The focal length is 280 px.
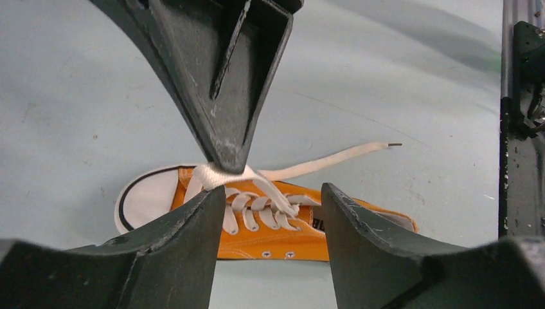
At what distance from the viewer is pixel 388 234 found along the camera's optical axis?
0.080 m

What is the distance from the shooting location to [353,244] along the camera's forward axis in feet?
0.286

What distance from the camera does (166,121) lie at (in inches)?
11.73

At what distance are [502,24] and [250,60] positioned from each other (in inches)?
21.61

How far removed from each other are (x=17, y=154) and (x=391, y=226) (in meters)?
0.331

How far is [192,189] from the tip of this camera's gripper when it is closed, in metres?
0.098

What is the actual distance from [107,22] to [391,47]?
378mm

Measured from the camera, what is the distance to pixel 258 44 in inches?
5.39

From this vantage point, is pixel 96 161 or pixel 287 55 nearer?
pixel 96 161

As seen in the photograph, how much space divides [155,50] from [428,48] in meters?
0.425

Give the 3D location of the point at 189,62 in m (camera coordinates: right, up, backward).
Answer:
(-0.036, 0.039, -0.117)

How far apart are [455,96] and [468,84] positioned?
39 millimetres

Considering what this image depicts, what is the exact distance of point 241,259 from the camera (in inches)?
9.24

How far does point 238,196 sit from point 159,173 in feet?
0.248

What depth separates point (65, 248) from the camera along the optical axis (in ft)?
0.786

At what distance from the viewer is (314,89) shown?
348 mm

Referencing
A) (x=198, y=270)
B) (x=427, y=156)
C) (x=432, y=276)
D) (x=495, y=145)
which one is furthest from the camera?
(x=495, y=145)

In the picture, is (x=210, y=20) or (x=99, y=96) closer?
(x=210, y=20)

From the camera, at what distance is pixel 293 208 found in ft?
0.714

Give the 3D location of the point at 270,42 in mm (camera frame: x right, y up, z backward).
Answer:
(-2, 56, -136)

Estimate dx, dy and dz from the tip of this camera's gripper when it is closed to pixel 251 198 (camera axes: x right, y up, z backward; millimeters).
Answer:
(-16, -18, -77)

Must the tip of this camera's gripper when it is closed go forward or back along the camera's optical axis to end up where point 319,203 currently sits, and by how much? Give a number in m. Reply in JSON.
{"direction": "forward", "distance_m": 0.079}

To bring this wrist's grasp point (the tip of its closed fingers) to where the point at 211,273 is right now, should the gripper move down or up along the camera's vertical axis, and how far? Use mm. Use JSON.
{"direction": "down", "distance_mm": 35}

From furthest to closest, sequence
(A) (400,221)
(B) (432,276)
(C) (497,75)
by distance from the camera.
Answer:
1. (C) (497,75)
2. (A) (400,221)
3. (B) (432,276)

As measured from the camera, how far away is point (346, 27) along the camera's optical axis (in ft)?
1.303

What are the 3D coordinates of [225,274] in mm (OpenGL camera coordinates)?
(-45, -110, -255)

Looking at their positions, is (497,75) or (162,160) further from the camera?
(497,75)
